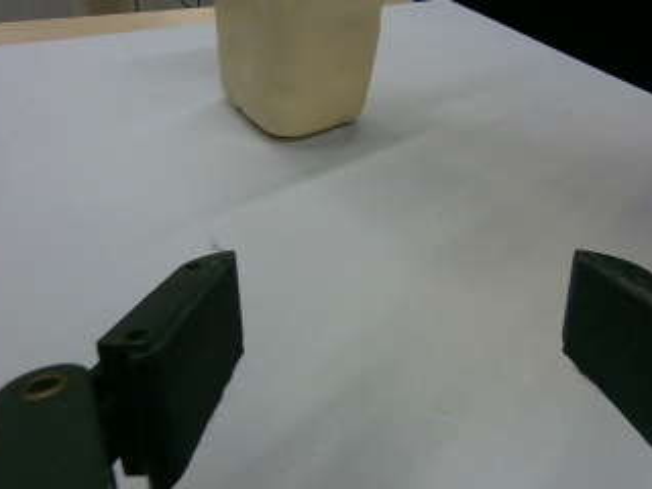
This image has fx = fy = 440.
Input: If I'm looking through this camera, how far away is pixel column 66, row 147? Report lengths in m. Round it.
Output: 0.27 m
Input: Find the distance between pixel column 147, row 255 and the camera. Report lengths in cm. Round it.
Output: 22 cm
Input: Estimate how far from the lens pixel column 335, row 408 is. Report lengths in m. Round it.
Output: 0.17 m
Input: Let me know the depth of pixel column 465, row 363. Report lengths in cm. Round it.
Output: 19 cm
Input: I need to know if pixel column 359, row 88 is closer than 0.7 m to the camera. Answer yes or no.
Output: yes
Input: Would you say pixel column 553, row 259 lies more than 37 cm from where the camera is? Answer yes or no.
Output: no
